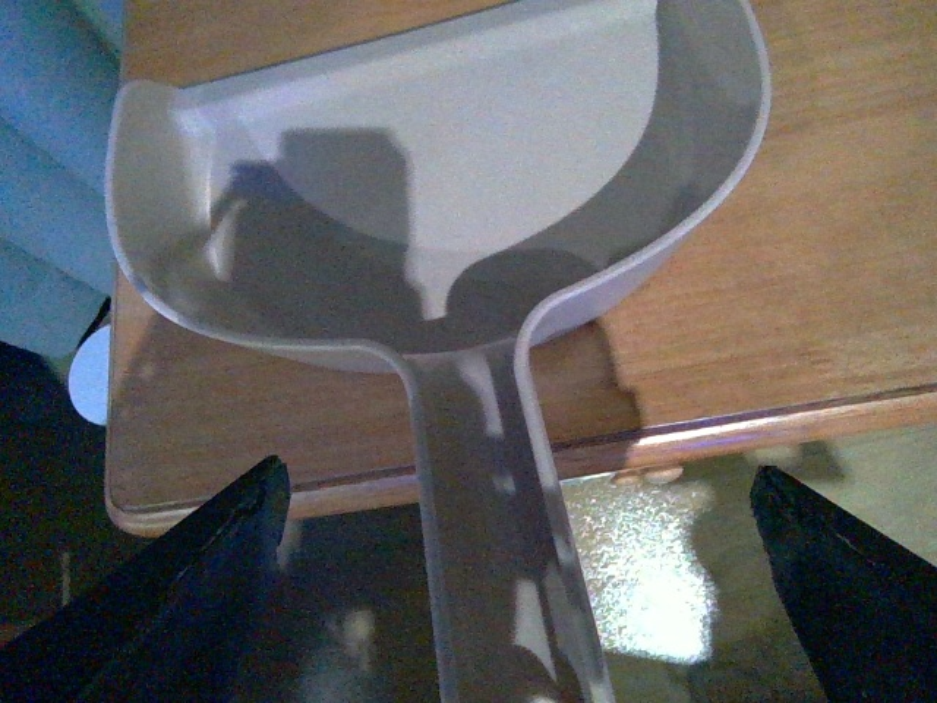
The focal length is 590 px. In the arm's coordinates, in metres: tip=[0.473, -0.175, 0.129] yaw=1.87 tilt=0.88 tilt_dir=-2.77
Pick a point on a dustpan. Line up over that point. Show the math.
Dustpan: pixel (439, 163)
Where the gripper would land: (516, 501)
Gap right in the picture ≈ -0.028 m
Gap up in the picture ≈ 0.139 m
Picture right, in the arm's axes = (cos(yaw), sin(yaw)) = (cos(1.87), sin(1.87)) = (-0.295, 0.956)
Picture up, in the arm's axes = (-sin(yaw), cos(yaw)) = (-0.956, -0.295)
Move = gap right × picture right + gap up × picture up = -0.028 × (-0.295, 0.956) + 0.139 × (-0.956, -0.295) = (-0.125, -0.068) m
New position = tip + move = (0.473, -0.175) + (-0.125, -0.068) = (0.348, -0.243) m
Distance to move = √((-0.125)² + (-0.068)²) = 0.142 m
Lined up before moving (within 0.02 m)? 0.142 ≥ 0.02, so no
